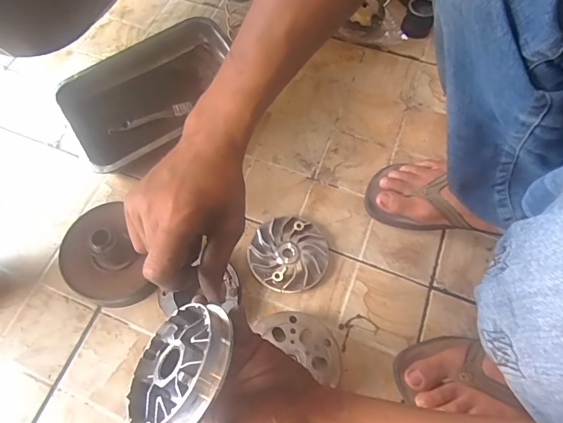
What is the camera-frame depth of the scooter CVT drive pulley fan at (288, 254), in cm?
54.9
